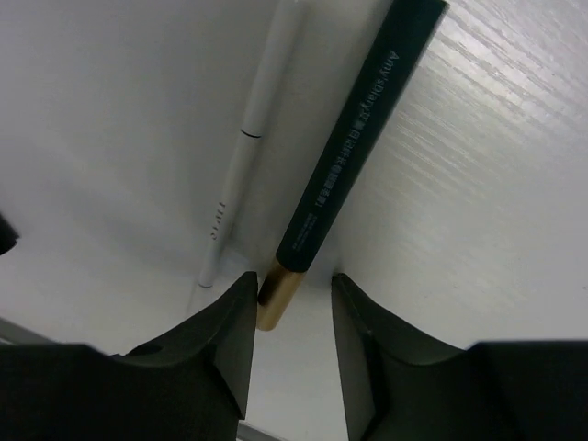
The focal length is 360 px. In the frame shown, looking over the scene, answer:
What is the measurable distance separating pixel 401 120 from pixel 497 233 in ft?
0.18

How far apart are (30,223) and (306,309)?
124 mm

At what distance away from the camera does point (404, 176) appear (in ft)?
0.39

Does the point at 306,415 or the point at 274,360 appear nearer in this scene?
the point at 274,360

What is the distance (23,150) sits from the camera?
13.1 centimetres

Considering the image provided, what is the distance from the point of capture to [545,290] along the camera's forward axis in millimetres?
139

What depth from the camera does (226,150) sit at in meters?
0.12

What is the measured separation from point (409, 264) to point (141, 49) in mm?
116

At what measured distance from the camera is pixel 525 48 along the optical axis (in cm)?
9.3

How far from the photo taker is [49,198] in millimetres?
143

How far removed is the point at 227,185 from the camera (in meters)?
0.13

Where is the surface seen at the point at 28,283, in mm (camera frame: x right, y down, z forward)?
(-134, 29, 176)

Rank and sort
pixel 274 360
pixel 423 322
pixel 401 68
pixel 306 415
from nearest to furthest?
1. pixel 401 68
2. pixel 423 322
3. pixel 274 360
4. pixel 306 415

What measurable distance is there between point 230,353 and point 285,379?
0.416 feet

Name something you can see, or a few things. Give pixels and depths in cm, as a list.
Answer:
- dark pencil [354, 156]: 10.6 cm
- thin white stick [252, 138]: 11.6 cm

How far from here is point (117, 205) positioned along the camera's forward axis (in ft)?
0.46

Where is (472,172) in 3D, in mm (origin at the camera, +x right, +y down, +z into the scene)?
(55, -17, 114)

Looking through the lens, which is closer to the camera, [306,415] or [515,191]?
[515,191]
